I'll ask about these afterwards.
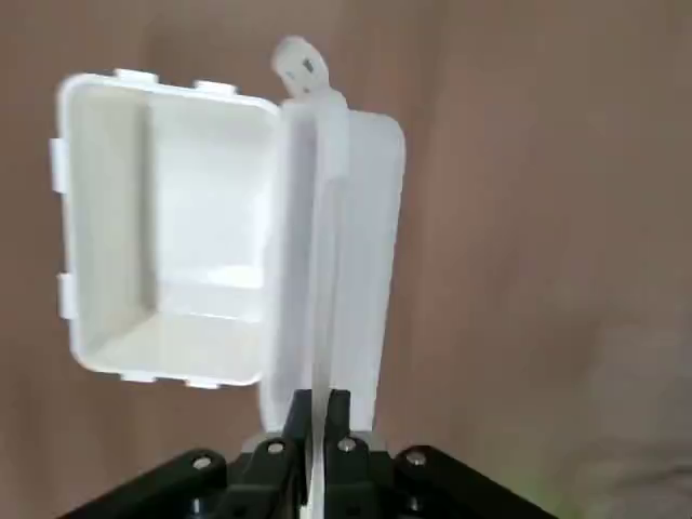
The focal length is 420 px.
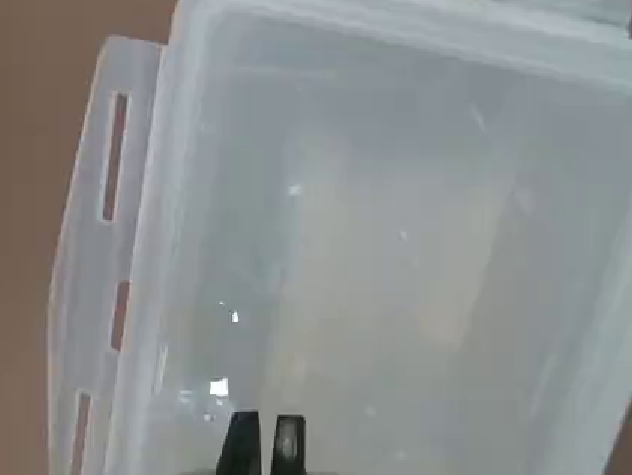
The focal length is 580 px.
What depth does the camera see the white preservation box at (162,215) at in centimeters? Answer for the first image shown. 39.5 centimeters.
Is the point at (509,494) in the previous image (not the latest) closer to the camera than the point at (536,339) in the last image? Yes.
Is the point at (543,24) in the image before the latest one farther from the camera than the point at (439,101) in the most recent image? Yes.
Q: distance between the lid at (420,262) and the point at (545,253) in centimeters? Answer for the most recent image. 5.9 centimeters.
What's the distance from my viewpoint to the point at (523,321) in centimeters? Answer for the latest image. 28.8 centimeters.
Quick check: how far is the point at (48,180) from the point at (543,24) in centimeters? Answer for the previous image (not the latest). 46.6 centimeters.
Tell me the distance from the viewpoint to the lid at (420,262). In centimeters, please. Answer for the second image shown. 29.3 centimeters.
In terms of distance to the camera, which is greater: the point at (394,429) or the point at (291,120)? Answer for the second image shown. The point at (394,429).
